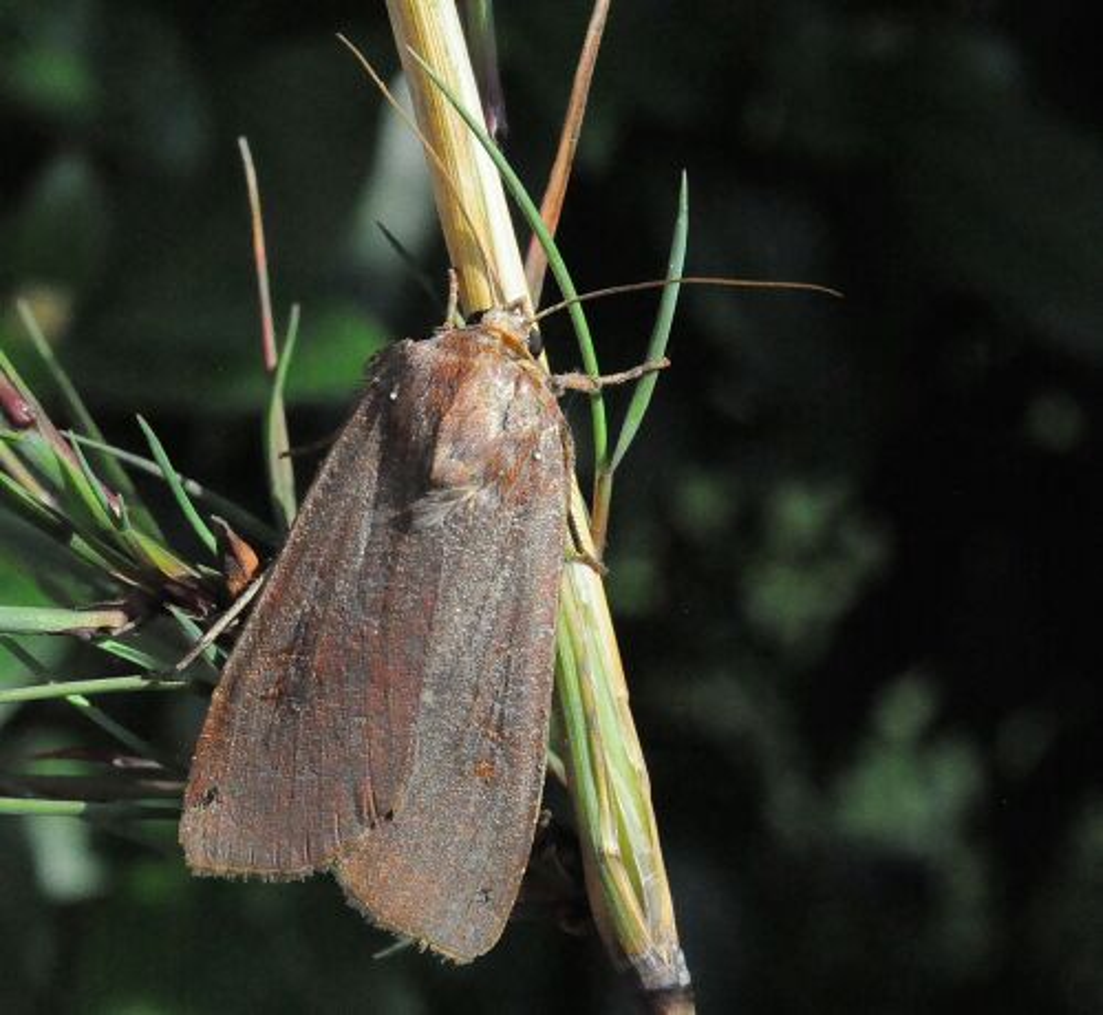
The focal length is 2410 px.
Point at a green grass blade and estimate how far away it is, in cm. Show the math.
Position in the image: (552, 259)
Opposite edges: (411, 51), (605, 466)
Size in the image = √((605 − 411)² + (466 − 51)²) = 458 px
Actual size ≈ 2.0 cm
Distance from the camera = focal length × actual size ÷ size in the image = 2410 × 2.0 ÷ 458 = 10.5 cm
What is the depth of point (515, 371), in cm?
13.7
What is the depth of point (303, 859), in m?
0.120
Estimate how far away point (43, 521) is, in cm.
11.1
